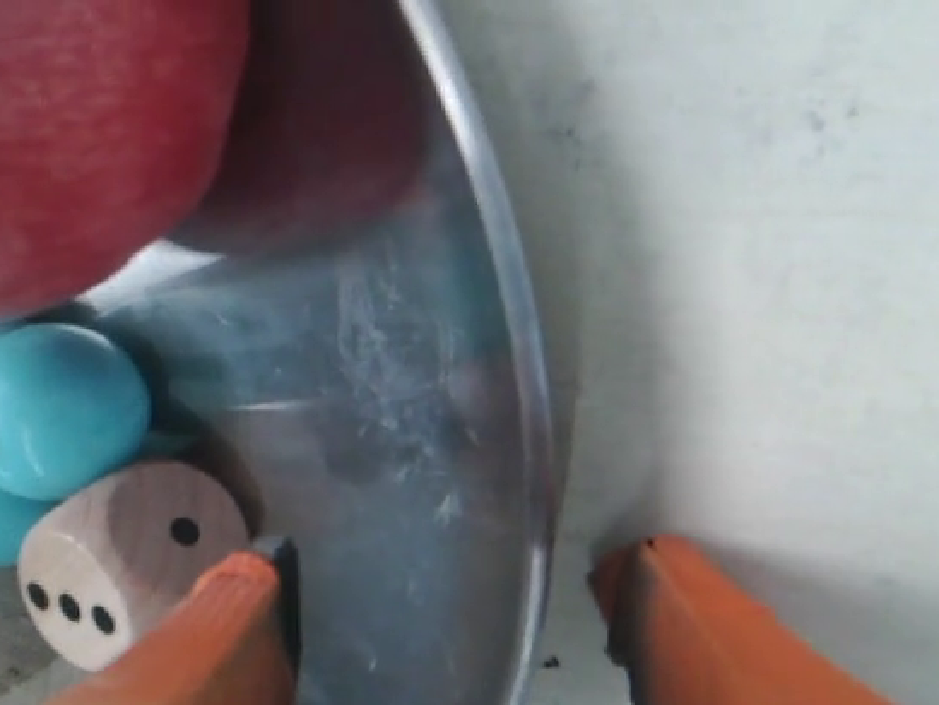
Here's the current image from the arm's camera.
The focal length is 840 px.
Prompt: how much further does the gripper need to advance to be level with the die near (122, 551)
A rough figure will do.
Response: 16 mm.

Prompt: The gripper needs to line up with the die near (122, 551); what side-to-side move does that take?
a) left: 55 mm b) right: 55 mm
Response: a) left: 55 mm

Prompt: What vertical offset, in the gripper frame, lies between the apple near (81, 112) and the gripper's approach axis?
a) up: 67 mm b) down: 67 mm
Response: a) up: 67 mm

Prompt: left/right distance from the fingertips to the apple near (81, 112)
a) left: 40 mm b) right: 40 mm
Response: a) left: 40 mm

